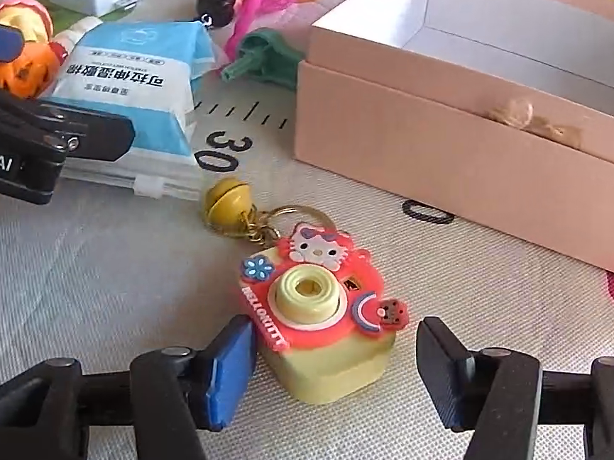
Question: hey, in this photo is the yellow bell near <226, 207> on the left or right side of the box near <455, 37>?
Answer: Left

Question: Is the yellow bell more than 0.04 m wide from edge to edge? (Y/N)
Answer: N

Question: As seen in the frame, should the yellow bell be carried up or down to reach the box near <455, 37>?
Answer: Up

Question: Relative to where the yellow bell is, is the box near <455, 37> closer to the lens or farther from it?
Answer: Farther

